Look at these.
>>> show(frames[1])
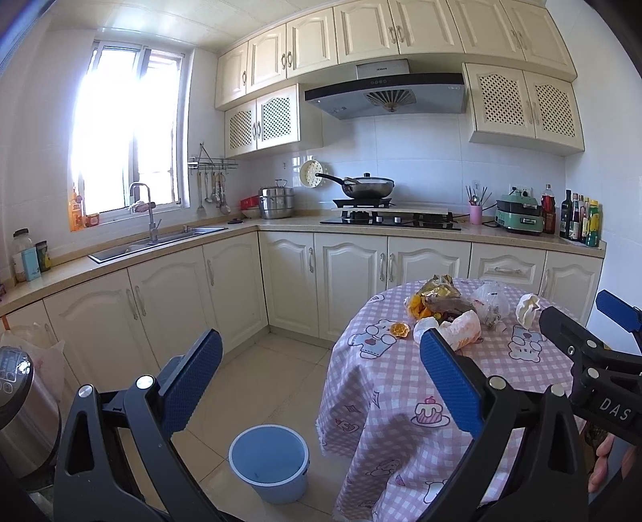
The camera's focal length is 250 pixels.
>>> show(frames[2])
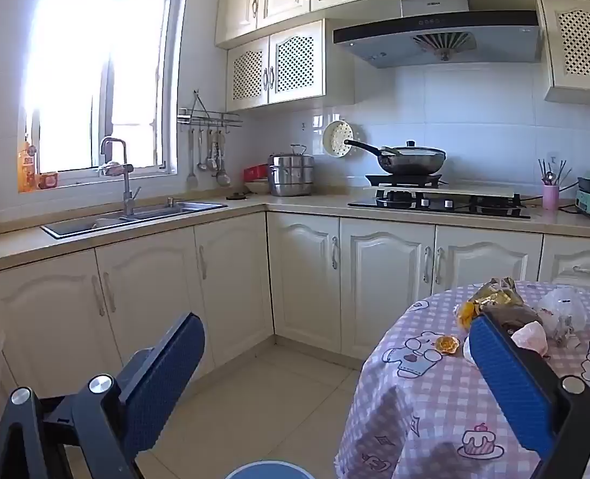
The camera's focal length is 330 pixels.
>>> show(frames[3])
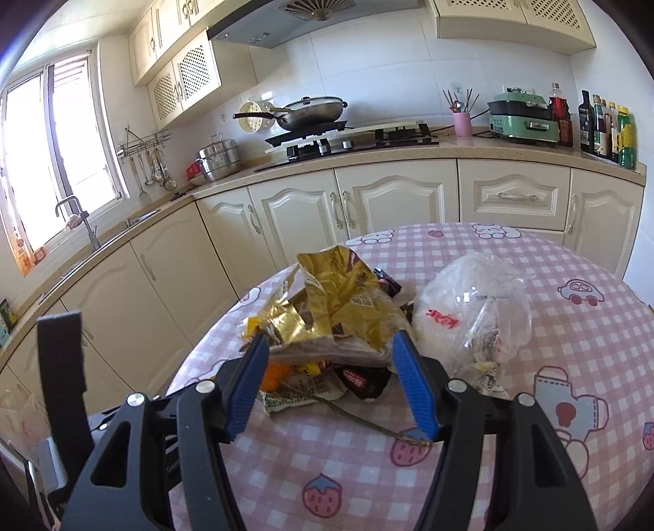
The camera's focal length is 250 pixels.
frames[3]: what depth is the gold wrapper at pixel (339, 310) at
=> 0.6 ft
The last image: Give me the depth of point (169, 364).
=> 3.4 ft
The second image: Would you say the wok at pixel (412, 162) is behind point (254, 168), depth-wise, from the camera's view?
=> No
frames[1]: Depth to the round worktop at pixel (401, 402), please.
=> 0.9 ft
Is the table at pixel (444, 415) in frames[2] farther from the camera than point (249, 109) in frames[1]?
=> No
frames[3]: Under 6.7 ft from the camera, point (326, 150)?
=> Yes
